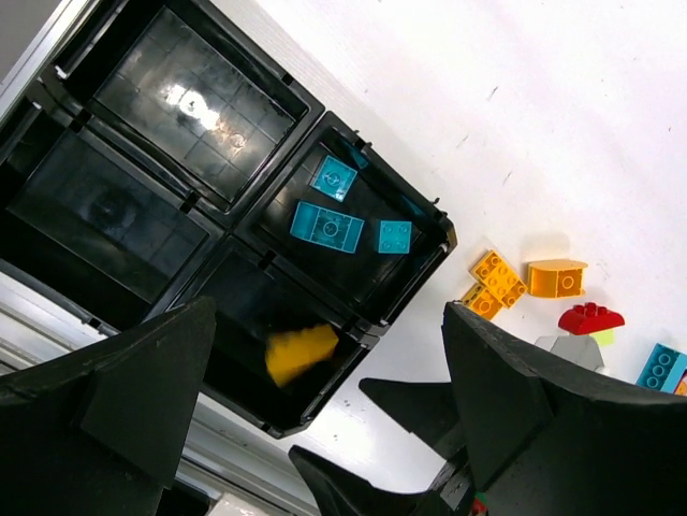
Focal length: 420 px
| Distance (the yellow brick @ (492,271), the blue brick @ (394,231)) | 0.12 m |
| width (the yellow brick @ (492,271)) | 0.03 m |
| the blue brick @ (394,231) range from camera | 0.41 m |
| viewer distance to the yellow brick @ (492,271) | 0.44 m |
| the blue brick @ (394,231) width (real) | 0.03 m |
